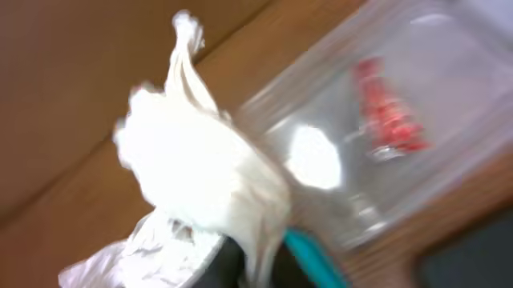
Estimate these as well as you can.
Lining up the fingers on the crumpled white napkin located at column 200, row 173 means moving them 17 mm to the left and 28 mm up.
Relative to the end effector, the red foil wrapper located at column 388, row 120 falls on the right.
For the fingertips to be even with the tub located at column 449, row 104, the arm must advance 249 mm.
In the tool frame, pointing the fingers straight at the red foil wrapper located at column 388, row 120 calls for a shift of 176 mm to the right and 44 mm down.
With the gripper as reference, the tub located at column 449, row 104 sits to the right.
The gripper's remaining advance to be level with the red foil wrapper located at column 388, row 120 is 255 mm.
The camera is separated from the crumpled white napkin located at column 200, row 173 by 82 mm.
